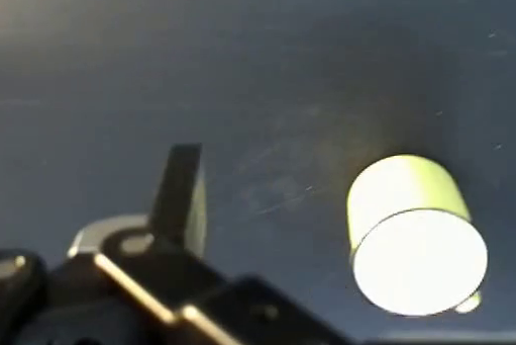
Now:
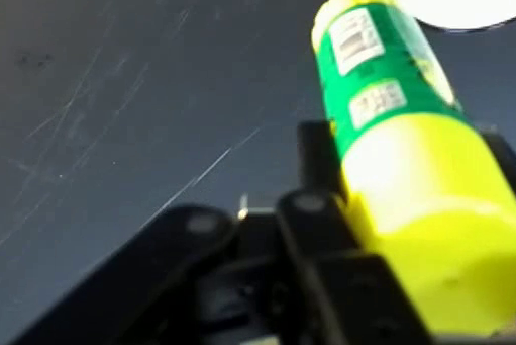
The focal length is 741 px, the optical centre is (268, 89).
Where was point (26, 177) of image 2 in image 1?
hidden
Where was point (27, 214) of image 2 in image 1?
hidden
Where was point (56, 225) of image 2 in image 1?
hidden
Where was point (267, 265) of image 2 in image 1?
on the gripper
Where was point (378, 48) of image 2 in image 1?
out of view
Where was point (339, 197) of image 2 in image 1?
on the gripper
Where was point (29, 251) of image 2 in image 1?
out of view
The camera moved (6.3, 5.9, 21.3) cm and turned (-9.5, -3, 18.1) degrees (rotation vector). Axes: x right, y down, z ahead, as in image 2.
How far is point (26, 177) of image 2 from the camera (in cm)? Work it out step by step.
Same point in image 1: hidden, so can't triangulate
Depth ≈ 47.5 cm
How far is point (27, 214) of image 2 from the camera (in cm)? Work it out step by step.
Same point in image 1: hidden, so can't triangulate
Depth ≈ 49.3 cm
